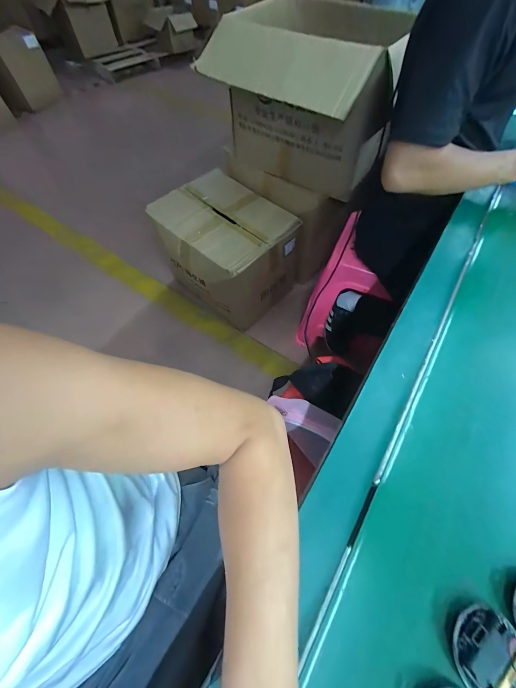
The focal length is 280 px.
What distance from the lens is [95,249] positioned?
156.4cm

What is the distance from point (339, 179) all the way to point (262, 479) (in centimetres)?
99.7

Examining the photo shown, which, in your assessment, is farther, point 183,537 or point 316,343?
point 316,343

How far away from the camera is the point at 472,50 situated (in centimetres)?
35.8

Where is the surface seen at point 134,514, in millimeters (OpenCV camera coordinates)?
(-156, 215, 377)

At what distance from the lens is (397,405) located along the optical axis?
33.3cm

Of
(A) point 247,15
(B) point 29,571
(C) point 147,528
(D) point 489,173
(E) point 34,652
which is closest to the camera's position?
(B) point 29,571

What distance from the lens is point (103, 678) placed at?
1.182ft

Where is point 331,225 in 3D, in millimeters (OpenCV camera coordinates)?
(305, -493, 1107)

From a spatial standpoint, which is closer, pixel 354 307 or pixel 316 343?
pixel 354 307

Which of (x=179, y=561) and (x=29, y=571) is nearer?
(x=29, y=571)

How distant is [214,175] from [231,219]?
12.31 inches

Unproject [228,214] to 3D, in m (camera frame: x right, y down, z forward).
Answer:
(-0.111, -0.521, 1.089)

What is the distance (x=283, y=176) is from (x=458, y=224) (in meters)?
0.752

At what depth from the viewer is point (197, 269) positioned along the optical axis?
3.384 feet

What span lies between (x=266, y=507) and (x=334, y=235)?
3.771 ft

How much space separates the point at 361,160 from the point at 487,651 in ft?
3.446

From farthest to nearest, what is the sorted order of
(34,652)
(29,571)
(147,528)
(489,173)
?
(489,173)
(147,528)
(34,652)
(29,571)

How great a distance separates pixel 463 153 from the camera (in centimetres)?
44.3

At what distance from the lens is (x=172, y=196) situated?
1105 millimetres

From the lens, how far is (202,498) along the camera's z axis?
0.457m

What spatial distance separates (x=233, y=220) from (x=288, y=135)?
0.348m

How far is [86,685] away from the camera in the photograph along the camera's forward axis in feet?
1.161
